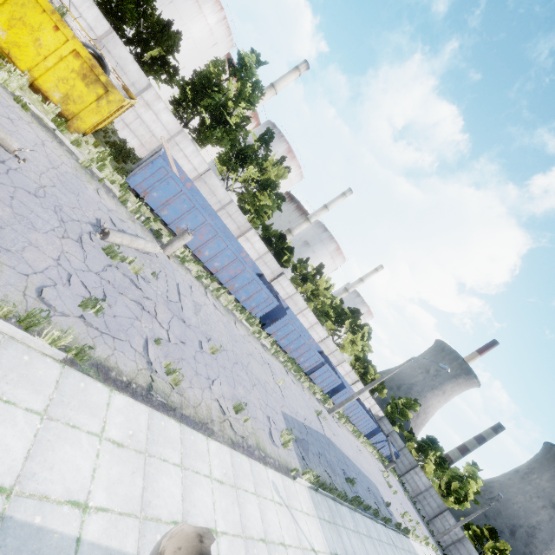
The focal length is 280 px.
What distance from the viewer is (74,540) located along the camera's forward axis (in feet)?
11.7

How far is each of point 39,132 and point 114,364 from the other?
864 centimetres

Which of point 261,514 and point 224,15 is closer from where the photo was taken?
point 261,514

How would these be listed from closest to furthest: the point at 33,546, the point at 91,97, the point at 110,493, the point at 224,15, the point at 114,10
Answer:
the point at 33,546 < the point at 110,493 < the point at 91,97 < the point at 114,10 < the point at 224,15

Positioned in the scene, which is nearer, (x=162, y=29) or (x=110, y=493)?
(x=110, y=493)

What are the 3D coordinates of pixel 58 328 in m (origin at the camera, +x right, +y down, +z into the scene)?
(-4.15, 0.96, 5.27)

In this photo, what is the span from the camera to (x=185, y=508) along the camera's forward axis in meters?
5.32

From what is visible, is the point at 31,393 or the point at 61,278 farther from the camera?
the point at 61,278

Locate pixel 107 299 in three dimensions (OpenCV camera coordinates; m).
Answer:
(-4.26, 0.55, 6.95)

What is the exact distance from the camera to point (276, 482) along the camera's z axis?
29.5 ft

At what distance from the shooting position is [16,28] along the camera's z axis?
31.6 ft

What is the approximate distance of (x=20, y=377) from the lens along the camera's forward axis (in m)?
4.16

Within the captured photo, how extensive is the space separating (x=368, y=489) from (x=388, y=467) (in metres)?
20.0

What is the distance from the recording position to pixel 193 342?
9.87 meters

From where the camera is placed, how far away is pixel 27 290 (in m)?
5.16

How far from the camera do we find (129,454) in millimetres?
4977

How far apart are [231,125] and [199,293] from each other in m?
15.2

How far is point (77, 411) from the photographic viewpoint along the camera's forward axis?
15.1 ft

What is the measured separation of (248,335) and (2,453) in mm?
13515

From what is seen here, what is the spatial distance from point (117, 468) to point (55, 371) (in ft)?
6.35

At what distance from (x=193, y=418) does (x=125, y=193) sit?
30.9 ft

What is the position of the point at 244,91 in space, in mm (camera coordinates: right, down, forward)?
(-2393, -13333, 19891)

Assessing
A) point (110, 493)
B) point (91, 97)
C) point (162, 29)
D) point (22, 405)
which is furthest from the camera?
point (162, 29)
